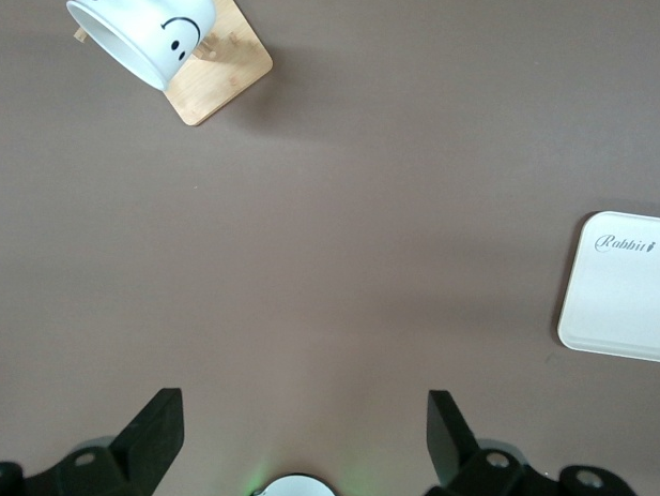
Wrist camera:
**Question:** The spot at pixel (235,449) is how far from the camera (m)?
**Answer:** 0.726 metres.

**Question:** In the actual world, the spot at pixel (177,380) is how far from the spot at pixel (141,351) (m)?
**Answer:** 0.078 metres.

**Question:** depth check: the spot at pixel (141,351) vs the spot at pixel (238,50), which is farther
**Answer:** The spot at pixel (141,351).

**Question:** What's the distance to the spot at pixel (223,275) from the camera position (m)?
**Answer:** 0.673 metres.

**Question:** I'd like the distance from the camera to the spot at pixel (105,185). In m, please.
**Answer:** 0.660 metres.

**Question:** How far apart are the spot at pixel (246,297) and the spot at pixel (235,449) in real space, point to point (m)?
**Answer:** 0.282 metres.

**Question:** The spot at pixel (246,297) — depth (m)?
**Answer:** 0.677 metres.

**Question:** depth of the spot at pixel (177,380)
In m, please.
**Answer:** 0.710 metres.

